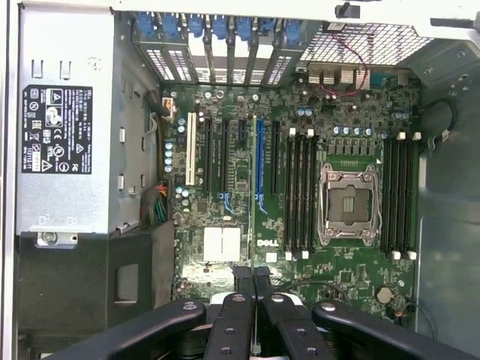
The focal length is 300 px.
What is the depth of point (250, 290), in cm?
12.3
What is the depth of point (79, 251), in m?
0.216
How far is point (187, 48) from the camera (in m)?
0.266
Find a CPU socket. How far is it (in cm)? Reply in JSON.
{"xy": [349, 214], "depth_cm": 37.2}
